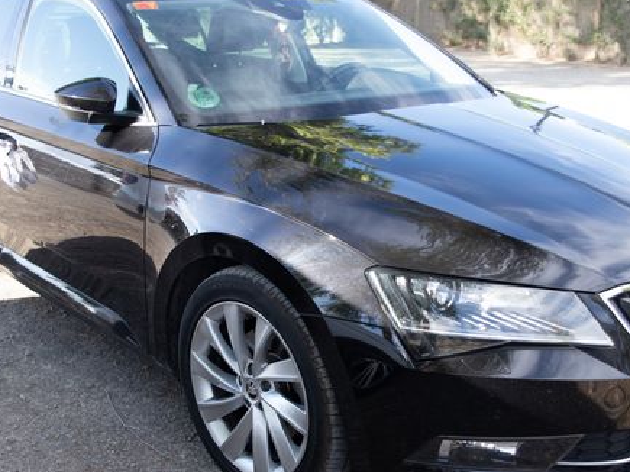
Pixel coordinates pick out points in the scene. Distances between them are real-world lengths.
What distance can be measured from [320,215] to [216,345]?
0.61m

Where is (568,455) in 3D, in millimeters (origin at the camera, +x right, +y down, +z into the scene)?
(665, 576, 2334)

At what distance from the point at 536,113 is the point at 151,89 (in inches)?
63.8

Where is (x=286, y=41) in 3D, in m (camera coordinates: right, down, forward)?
(-0.12, -0.80, 3.69)

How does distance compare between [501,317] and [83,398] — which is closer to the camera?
[501,317]

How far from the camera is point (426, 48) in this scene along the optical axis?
428cm

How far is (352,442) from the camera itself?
2.46 metres

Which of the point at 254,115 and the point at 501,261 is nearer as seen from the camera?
the point at 501,261

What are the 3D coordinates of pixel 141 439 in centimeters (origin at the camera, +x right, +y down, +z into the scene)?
(-65, 76, 326)

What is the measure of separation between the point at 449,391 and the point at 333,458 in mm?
450

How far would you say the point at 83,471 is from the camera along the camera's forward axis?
3036 millimetres

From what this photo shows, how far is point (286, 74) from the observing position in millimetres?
3518

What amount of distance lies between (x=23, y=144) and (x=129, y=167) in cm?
79

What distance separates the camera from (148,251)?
304 cm

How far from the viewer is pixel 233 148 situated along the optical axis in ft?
9.54

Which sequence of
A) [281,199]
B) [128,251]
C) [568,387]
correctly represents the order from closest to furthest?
[568,387]
[281,199]
[128,251]

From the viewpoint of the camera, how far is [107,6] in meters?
3.51

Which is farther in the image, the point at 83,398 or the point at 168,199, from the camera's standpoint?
the point at 83,398

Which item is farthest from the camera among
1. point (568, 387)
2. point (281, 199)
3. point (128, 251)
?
point (128, 251)

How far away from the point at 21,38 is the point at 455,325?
2635 mm

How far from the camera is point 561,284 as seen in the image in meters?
2.31

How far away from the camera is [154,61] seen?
329cm

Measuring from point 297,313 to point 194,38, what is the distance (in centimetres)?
141
